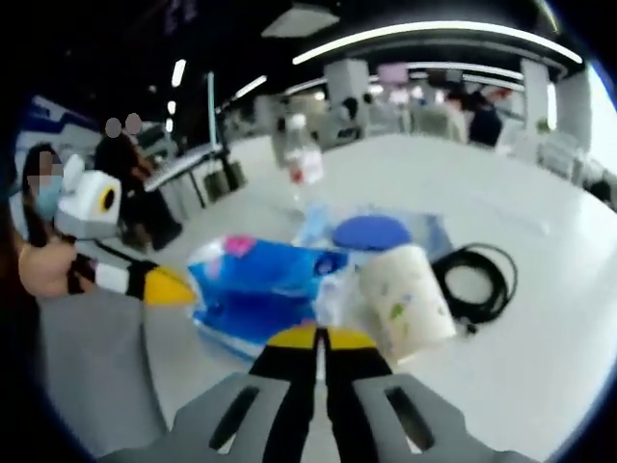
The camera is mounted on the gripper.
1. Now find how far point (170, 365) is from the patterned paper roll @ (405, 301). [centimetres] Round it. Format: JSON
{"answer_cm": 26}
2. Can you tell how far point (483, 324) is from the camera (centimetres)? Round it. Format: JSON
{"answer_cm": 14}
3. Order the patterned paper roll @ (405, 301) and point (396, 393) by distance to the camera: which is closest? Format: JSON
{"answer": "point (396, 393)"}
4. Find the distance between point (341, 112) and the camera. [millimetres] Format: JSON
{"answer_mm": 2600}
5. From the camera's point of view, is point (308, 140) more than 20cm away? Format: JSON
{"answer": true}
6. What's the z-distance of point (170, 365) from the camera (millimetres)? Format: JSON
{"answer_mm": 157}
